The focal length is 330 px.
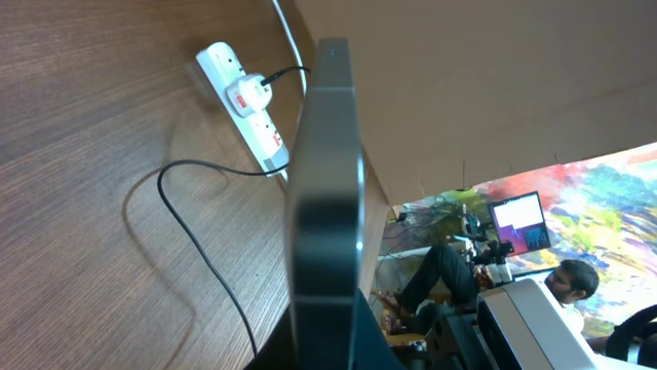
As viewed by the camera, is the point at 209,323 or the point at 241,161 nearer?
the point at 209,323

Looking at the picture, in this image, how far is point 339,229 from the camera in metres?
0.045

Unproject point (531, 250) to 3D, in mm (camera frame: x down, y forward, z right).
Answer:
(453, 2337, 1430)

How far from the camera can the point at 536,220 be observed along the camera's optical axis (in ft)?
7.389

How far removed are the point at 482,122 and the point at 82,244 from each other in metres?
0.811

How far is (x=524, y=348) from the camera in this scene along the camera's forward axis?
121 millimetres

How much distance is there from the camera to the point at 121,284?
304 mm

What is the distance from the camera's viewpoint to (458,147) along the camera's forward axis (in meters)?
0.853

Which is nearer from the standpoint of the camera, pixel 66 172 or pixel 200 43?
pixel 66 172

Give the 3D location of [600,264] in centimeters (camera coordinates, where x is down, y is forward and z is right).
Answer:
(57.8, 242.6, 199.8)

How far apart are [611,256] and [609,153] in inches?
87.79

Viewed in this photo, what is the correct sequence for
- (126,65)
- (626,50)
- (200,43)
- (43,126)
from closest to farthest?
(43,126)
(126,65)
(200,43)
(626,50)

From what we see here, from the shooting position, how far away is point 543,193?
2.308m

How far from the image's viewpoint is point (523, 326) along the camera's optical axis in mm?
126

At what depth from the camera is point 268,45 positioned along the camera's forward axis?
627 mm

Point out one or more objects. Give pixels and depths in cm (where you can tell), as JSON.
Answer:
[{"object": "charger cable", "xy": [193, 237]}, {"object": "phone", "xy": [329, 207], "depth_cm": 4.5}]

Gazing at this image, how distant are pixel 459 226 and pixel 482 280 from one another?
1.615ft

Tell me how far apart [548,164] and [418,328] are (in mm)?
1105
